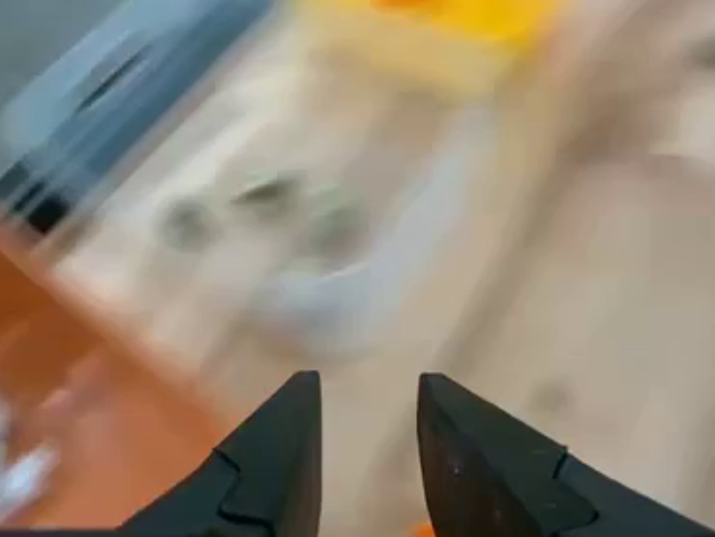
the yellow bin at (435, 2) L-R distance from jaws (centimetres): 7 right
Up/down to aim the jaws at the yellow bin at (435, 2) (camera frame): up
